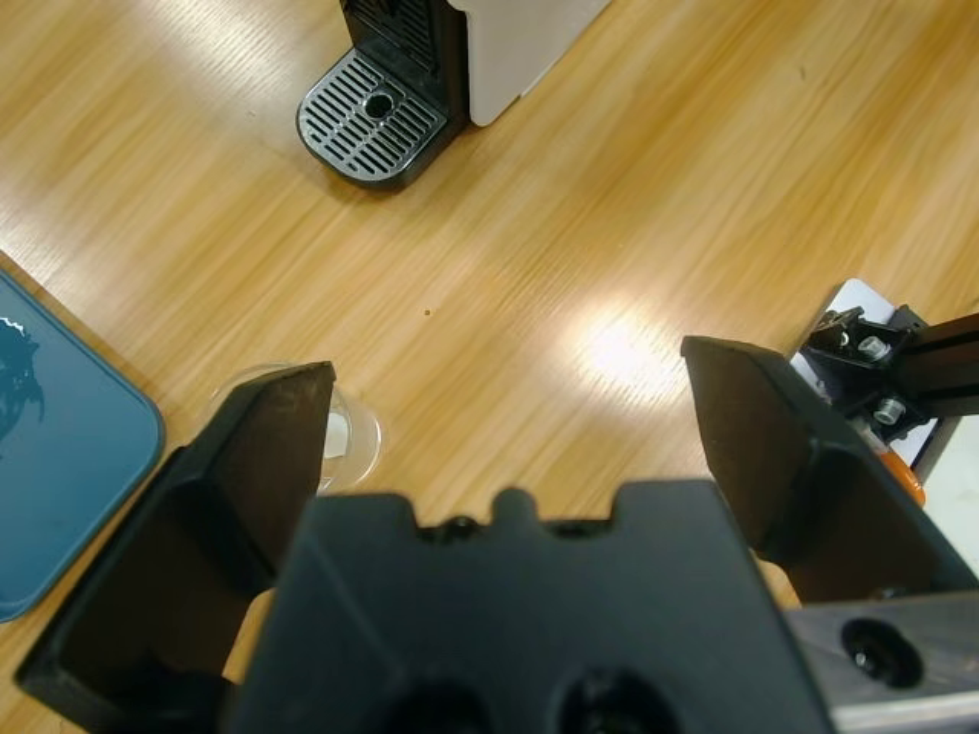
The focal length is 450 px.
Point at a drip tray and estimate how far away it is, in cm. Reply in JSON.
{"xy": [361, 121], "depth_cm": 29.9}
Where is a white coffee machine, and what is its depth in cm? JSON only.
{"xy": [430, 68], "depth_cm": 27.3}
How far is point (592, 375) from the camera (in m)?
0.32
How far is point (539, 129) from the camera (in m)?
0.33
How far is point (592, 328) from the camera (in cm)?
31.9
